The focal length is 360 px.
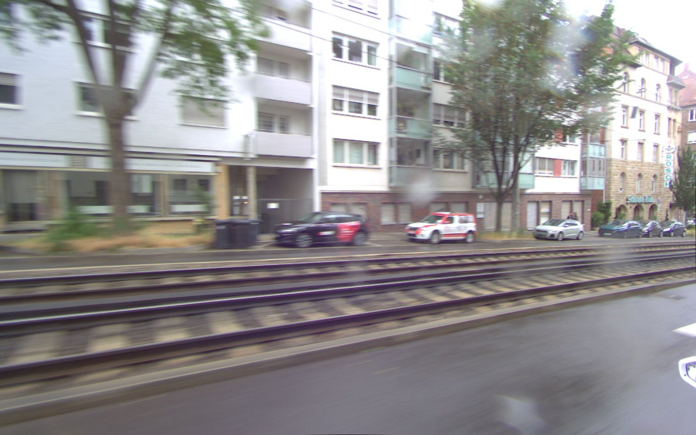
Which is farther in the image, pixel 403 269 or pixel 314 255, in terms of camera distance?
pixel 314 255

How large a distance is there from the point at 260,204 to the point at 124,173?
14.0m

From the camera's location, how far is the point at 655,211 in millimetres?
42519

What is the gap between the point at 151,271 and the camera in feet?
24.8

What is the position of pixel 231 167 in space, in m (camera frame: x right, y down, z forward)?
(-7.33, -3.11, 21.93)

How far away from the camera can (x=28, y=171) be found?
14.2 metres

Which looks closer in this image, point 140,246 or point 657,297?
point 657,297

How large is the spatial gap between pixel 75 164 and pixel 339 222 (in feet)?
35.2

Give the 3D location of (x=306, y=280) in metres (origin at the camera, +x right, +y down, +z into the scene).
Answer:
(-0.87, 1.13, 6.95)

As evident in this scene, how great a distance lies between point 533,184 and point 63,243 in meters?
31.0

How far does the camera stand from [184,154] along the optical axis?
16.2m

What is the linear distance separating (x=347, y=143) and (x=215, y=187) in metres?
8.03

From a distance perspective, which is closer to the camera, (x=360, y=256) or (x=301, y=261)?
(x=301, y=261)

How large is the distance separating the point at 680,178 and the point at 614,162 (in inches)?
275

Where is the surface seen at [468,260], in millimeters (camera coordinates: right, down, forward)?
(3460, 1153, 10499)

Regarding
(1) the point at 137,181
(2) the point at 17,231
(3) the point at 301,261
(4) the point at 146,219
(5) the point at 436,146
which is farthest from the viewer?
(1) the point at 137,181

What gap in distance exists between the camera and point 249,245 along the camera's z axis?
1379 centimetres

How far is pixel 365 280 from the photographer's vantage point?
293 inches

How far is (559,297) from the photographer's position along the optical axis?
6.05 metres

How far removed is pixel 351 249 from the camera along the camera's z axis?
13027 mm

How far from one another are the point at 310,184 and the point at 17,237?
1222 cm

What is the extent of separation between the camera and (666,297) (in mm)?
6823

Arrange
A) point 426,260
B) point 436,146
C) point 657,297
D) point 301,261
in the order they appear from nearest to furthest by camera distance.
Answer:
point 657,297 → point 301,261 → point 426,260 → point 436,146
